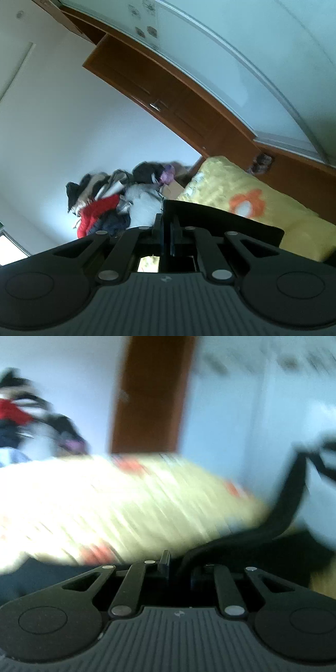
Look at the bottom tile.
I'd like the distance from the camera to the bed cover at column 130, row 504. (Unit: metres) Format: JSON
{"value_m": 0.375}

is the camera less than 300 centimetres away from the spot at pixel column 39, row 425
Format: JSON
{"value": true}

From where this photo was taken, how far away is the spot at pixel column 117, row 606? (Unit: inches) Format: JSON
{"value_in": 2.4}

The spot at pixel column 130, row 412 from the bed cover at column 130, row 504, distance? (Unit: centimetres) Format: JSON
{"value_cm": 226.7}

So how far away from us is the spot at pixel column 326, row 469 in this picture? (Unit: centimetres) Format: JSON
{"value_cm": 27.3}

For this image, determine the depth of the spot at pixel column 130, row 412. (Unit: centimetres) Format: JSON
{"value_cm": 226.6}

